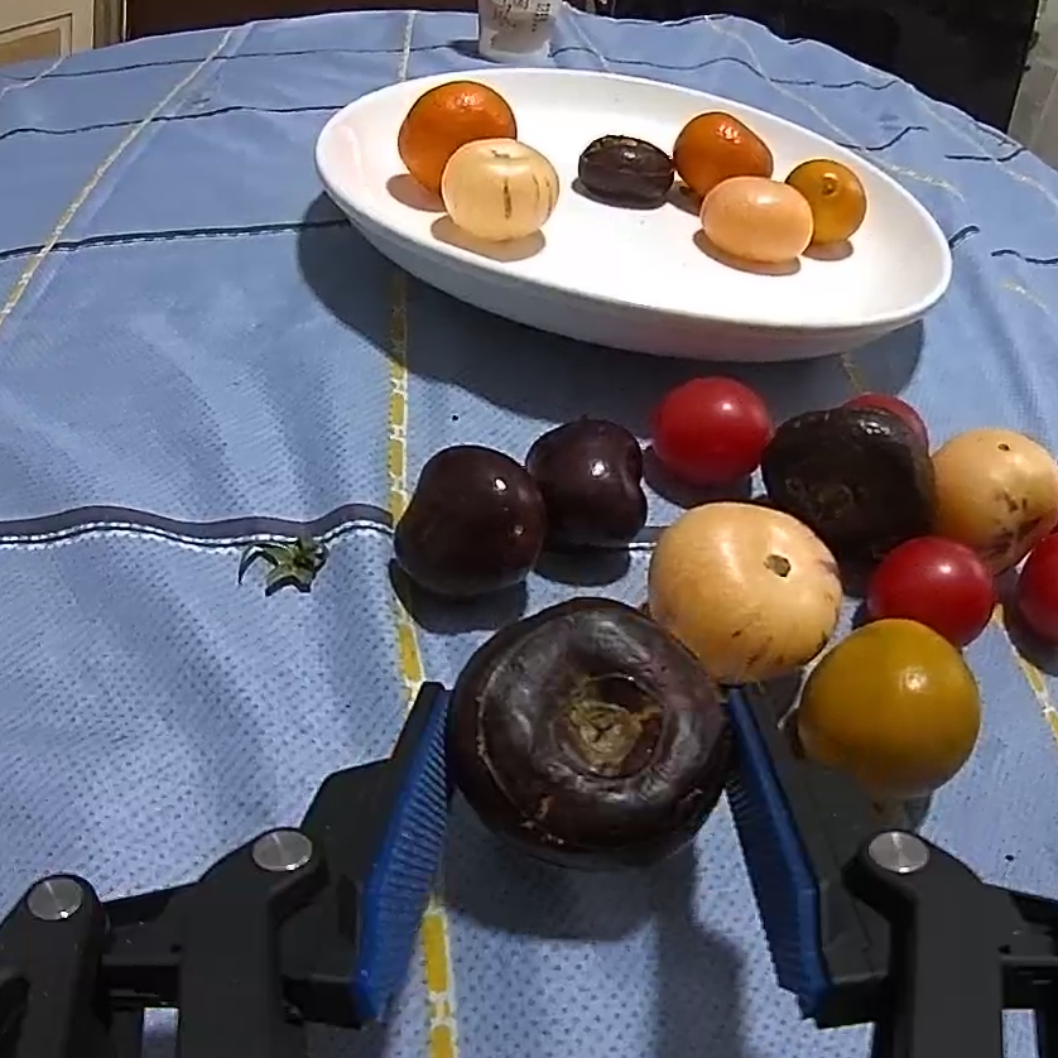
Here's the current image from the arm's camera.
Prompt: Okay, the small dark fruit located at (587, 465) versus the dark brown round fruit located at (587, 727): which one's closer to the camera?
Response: the dark brown round fruit

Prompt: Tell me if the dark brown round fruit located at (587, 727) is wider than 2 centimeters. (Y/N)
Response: Y

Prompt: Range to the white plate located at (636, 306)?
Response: approx. 19.7 centimeters

